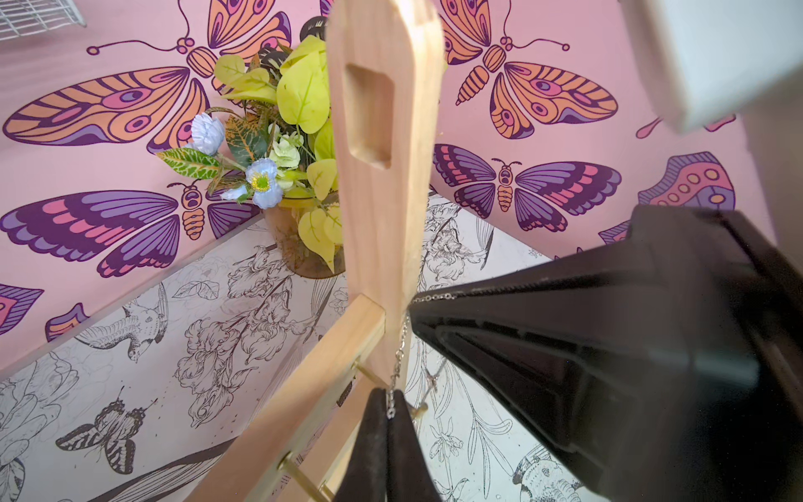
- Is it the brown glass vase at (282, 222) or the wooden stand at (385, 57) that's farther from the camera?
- The brown glass vase
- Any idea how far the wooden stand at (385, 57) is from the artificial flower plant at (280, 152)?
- Approximately 32.8 cm
